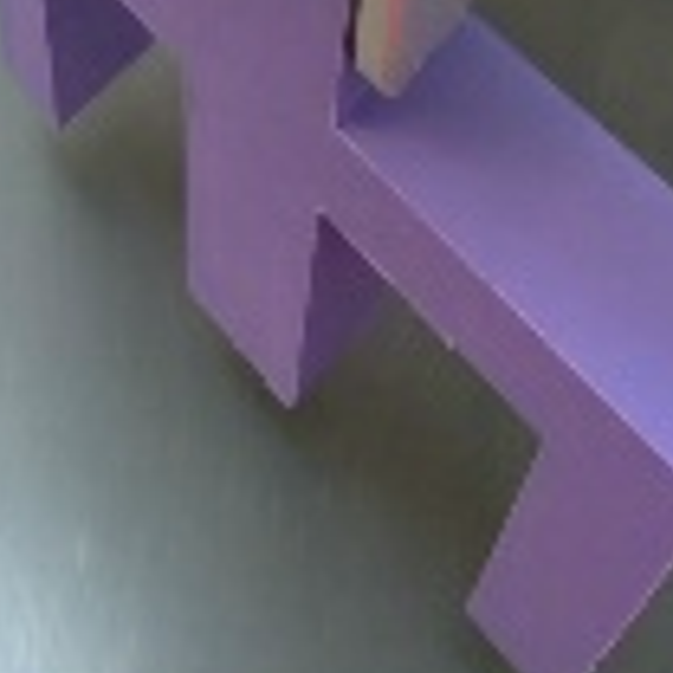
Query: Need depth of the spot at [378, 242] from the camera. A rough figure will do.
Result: 0.15 m
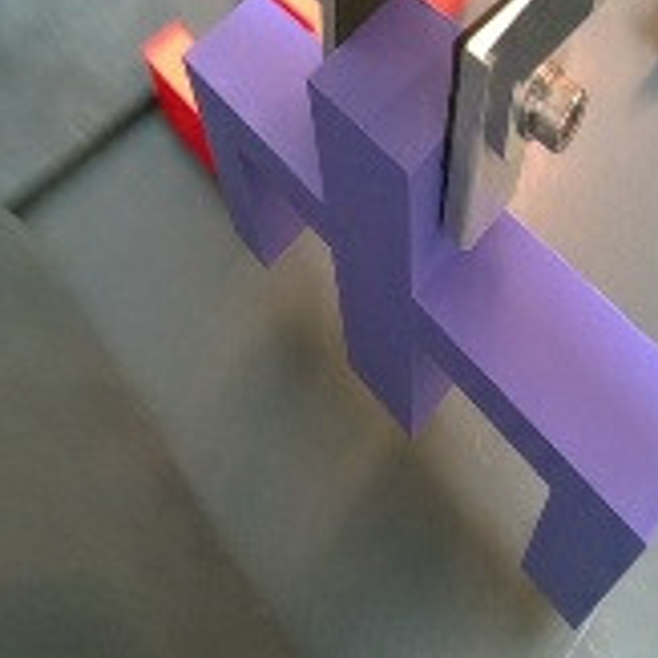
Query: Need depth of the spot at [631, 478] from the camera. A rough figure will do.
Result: 0.13 m
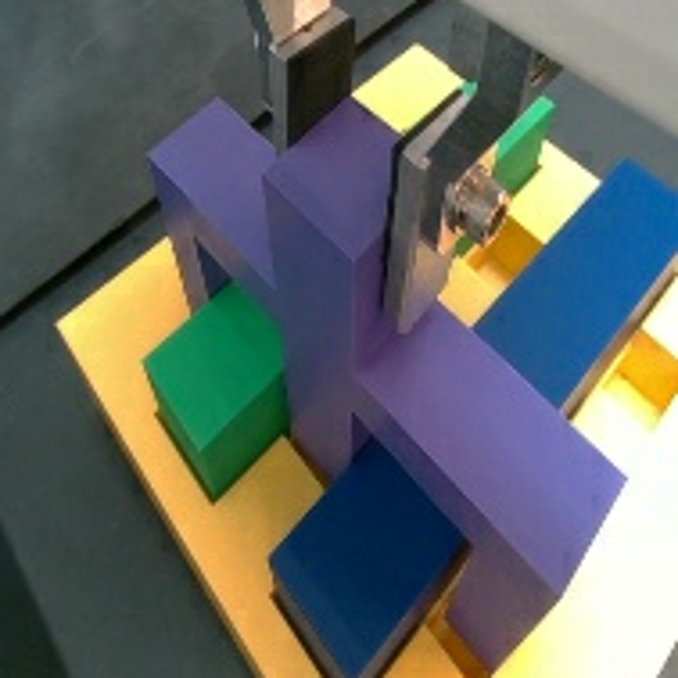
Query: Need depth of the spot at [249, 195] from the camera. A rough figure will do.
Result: 0.18 m
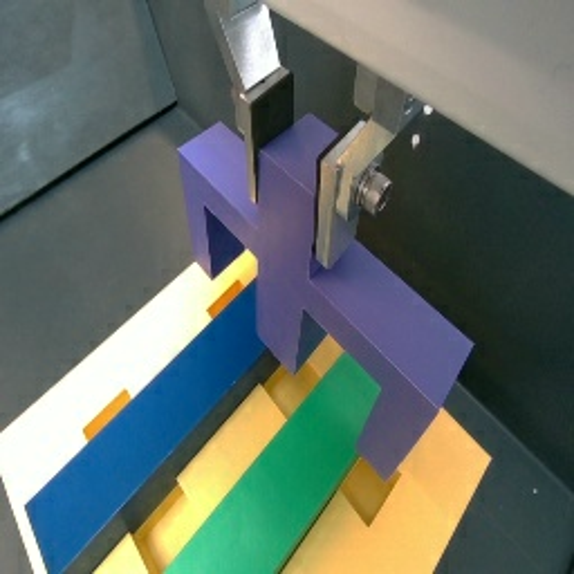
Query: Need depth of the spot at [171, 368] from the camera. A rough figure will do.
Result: 0.22 m
